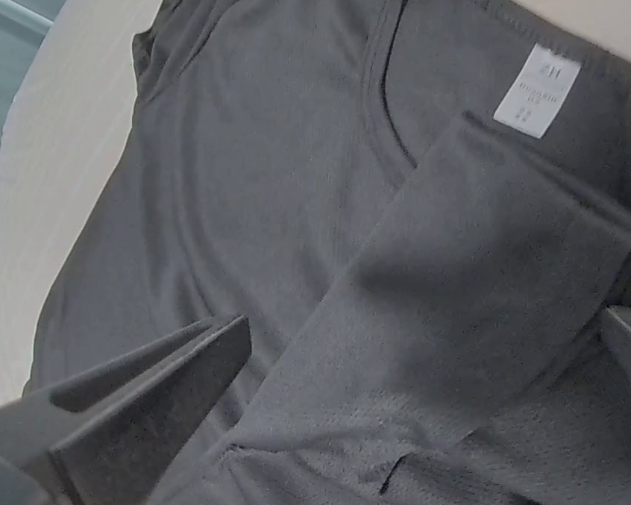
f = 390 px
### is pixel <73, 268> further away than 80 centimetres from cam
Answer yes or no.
No.

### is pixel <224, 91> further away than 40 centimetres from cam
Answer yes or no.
No.

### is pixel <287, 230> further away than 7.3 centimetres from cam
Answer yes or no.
Yes.

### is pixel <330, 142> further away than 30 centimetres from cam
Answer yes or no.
No.

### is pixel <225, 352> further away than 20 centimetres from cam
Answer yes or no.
No.

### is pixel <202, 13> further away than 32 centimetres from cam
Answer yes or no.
No.

